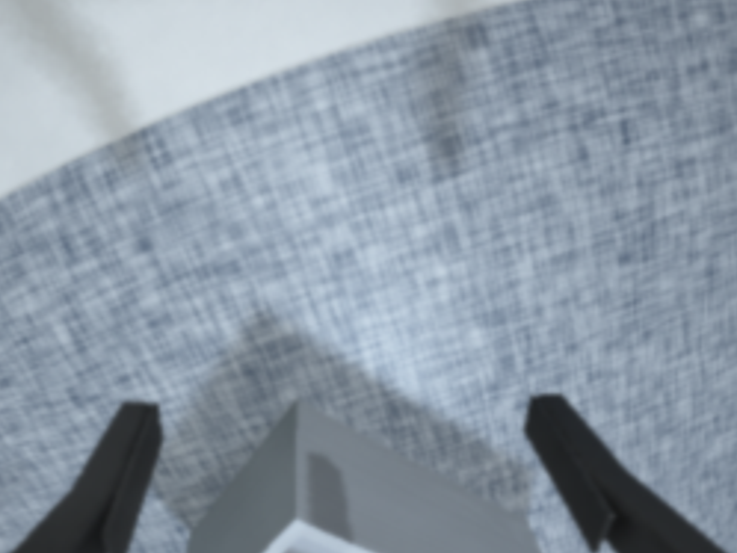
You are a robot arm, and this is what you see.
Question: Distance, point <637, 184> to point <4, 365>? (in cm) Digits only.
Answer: 23.2

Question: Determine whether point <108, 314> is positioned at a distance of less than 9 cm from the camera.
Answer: No.

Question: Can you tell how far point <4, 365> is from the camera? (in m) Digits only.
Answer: 0.174

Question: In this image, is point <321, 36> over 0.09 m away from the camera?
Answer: Yes.

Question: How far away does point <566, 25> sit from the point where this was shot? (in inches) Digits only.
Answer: 6.2

